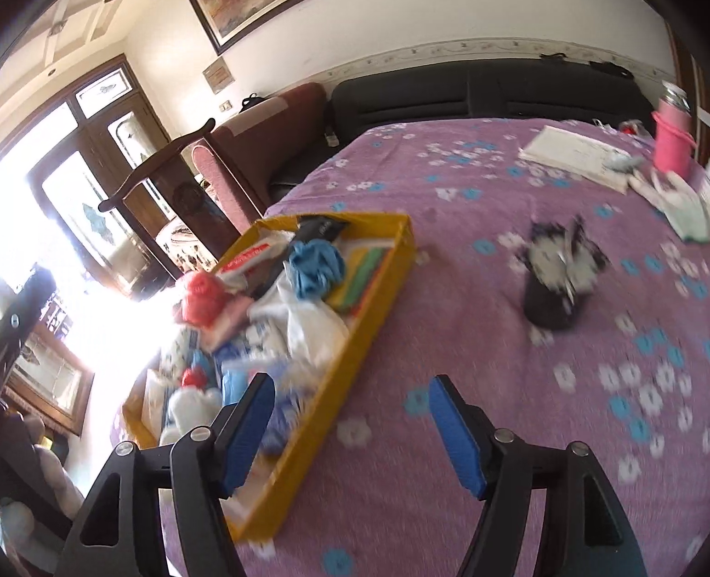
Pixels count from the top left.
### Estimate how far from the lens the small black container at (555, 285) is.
15.4cm

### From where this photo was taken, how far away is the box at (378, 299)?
22.2cm

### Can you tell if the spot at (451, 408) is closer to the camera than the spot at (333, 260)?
yes

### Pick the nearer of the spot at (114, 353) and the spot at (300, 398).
the spot at (300, 398)

